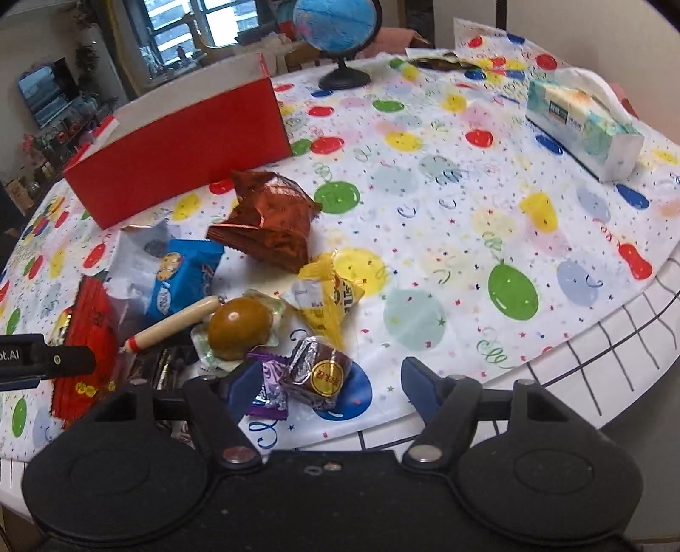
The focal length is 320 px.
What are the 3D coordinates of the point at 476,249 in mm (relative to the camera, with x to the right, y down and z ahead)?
(111, -32, 230)

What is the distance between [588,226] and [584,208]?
0.089ft

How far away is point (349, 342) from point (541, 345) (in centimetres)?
13.1

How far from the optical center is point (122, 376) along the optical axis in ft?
0.611

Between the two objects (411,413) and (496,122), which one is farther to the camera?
(496,122)

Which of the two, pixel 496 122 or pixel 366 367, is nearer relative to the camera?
pixel 366 367

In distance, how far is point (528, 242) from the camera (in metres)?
0.225

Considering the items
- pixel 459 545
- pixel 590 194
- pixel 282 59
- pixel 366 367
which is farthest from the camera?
pixel 282 59

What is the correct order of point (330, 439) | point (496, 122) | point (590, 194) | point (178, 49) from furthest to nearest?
point (178, 49)
point (496, 122)
point (590, 194)
point (330, 439)

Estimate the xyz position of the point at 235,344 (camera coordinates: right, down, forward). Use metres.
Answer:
(-0.062, 0.034, 0.192)

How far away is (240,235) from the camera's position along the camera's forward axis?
213 mm

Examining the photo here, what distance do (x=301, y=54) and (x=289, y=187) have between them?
2.688ft

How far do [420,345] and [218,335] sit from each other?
129 millimetres

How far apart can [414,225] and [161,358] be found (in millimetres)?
218

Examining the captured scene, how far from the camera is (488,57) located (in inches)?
18.59

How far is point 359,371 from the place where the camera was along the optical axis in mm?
189

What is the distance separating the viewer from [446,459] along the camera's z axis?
5.4 centimetres

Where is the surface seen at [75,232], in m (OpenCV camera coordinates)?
(-0.398, -0.087, 0.360)

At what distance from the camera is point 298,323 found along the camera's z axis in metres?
0.211

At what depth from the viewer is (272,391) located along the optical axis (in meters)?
0.181

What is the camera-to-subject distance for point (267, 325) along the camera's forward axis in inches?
7.86

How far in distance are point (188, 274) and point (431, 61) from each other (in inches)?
23.59

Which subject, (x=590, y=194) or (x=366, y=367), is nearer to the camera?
(x=366, y=367)
